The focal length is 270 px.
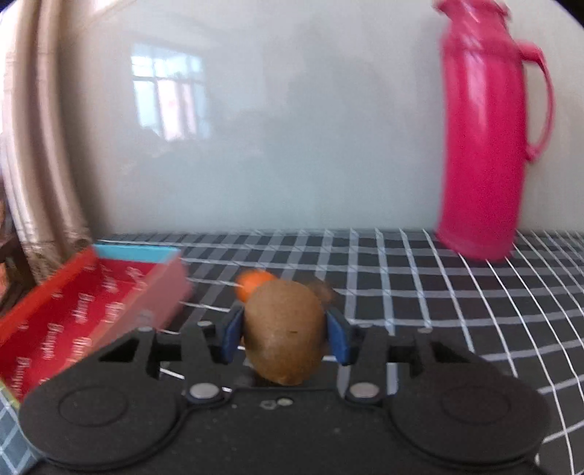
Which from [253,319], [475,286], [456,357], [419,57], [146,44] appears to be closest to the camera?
[456,357]

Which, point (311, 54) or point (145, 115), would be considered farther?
point (145, 115)

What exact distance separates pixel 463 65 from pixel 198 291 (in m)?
0.445

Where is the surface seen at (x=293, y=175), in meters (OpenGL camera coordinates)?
(0.012, 0.123, -0.441)

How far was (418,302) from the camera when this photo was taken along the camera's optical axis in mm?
261

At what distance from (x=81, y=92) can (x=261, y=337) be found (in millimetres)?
718

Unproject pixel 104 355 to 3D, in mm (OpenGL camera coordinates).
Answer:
(-56, -33, -65)

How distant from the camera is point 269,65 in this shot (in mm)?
364

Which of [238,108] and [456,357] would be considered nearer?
[456,357]

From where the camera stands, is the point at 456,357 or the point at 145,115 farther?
the point at 145,115

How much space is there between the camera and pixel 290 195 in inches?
18.02

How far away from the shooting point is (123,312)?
0.201 meters

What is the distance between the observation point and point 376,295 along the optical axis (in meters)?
0.281

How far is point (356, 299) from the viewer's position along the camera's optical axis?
11.04 inches

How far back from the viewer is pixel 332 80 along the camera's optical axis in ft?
1.172

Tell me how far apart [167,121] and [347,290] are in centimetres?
43.6

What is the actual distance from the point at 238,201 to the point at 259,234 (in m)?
0.081

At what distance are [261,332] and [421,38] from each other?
45.8 cm

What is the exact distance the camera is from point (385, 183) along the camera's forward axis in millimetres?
413

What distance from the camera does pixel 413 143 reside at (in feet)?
1.224

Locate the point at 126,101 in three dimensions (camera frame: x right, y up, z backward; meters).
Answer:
(-0.333, 0.308, -0.433)

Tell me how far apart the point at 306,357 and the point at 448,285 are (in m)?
0.243

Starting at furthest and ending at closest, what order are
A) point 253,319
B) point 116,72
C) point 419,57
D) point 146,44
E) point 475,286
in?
point 116,72, point 146,44, point 419,57, point 475,286, point 253,319
